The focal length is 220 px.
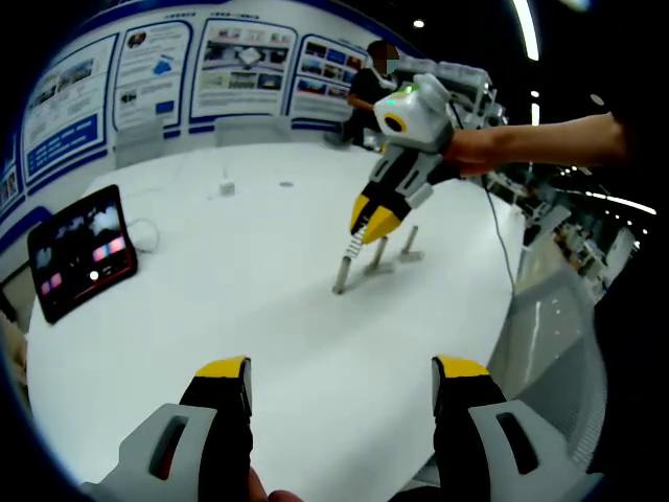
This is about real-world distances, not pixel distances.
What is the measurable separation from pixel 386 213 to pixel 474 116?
2351 mm

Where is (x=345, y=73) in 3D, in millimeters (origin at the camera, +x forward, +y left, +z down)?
(2000, -90, -2182)

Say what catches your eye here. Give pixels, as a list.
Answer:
- spring (355,246)

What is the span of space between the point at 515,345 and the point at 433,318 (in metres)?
0.19

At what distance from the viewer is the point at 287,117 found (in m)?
1.02

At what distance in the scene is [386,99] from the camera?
187mm

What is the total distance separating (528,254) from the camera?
2.828 ft

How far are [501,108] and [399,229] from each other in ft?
12.06

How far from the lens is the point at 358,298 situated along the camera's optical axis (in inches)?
11.86

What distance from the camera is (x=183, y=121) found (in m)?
1.33

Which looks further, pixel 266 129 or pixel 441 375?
pixel 266 129

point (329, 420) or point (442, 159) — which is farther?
point (442, 159)

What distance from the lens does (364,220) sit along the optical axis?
0.846 feet

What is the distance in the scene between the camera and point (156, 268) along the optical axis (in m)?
0.25

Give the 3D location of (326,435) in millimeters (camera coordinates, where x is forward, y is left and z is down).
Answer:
(153, 10, 163)

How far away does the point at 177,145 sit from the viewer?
143.7cm

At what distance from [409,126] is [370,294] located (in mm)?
225

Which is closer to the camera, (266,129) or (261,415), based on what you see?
(261,415)
